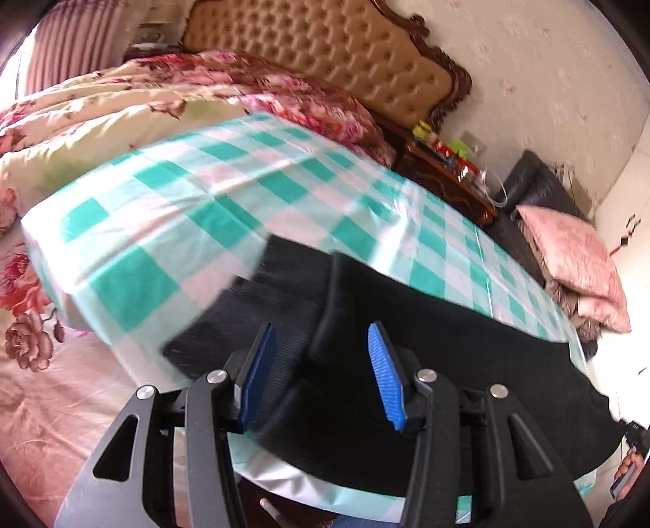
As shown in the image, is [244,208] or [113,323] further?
[244,208]

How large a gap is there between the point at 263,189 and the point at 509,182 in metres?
1.449

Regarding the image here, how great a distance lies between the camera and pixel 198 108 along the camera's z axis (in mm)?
433

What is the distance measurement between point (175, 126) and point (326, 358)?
1.618 feet

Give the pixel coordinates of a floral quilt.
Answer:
(122, 106)

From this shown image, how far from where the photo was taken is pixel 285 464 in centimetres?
12.7

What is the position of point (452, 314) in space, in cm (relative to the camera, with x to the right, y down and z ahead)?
(14.0, 5.2, 24.6)

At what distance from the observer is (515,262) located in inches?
22.56

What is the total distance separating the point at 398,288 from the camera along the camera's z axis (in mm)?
232

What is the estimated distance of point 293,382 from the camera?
0.453 ft

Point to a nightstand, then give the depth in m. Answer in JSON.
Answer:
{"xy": [447, 175], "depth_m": 1.004}

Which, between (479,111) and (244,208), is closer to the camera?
(244,208)

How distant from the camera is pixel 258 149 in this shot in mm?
379

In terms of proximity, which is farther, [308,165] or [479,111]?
[479,111]

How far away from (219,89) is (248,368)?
36.85 inches

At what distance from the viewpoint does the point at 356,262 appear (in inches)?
8.68

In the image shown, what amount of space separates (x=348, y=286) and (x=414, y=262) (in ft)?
0.589

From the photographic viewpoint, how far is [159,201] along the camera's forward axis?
0.214 m

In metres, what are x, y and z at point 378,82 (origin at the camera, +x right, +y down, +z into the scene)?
(0.309, -1.053, 1.120)
